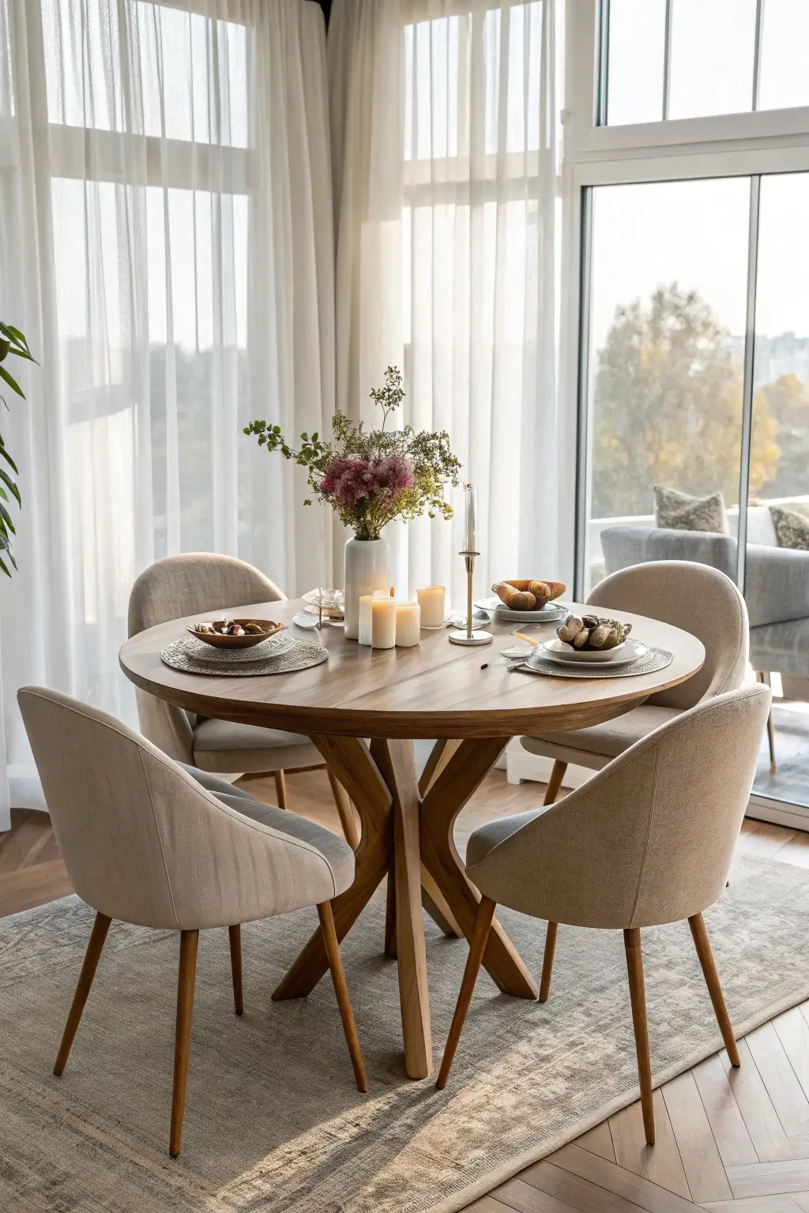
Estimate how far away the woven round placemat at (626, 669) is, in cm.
251.4
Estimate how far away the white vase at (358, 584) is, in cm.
282.2
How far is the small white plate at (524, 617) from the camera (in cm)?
300.2
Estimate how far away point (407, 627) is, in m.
2.75
